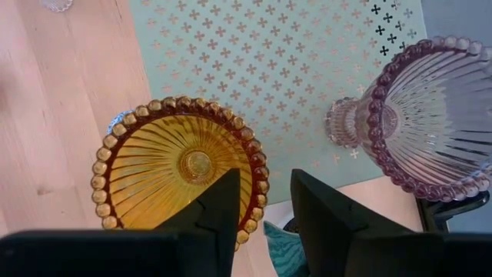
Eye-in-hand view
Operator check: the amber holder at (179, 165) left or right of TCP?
left
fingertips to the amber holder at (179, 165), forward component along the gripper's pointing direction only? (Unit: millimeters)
16 mm
